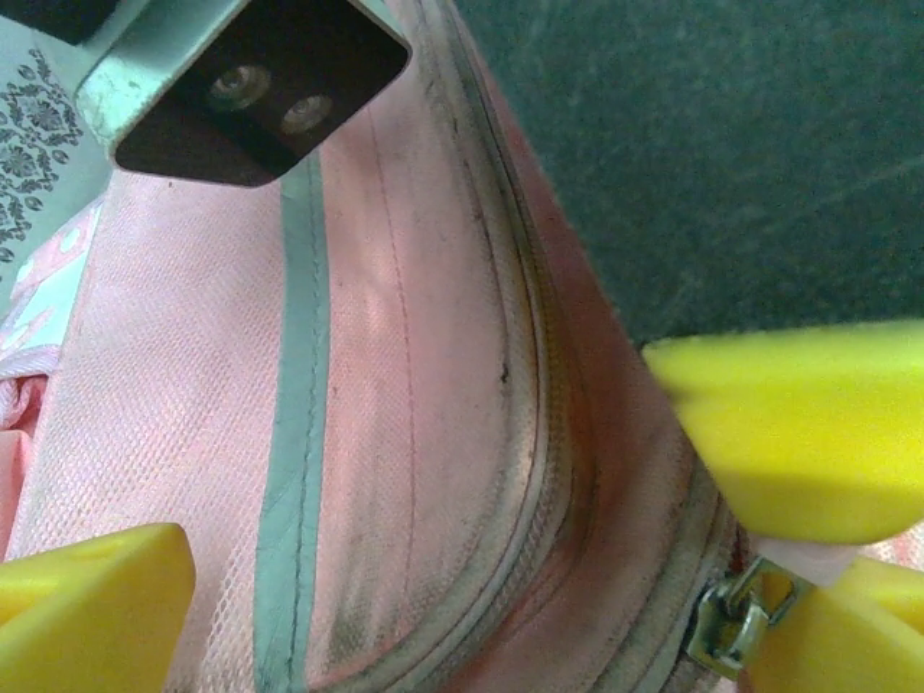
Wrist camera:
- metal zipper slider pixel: x=726, y=624
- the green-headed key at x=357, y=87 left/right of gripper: No green-headed key in view.
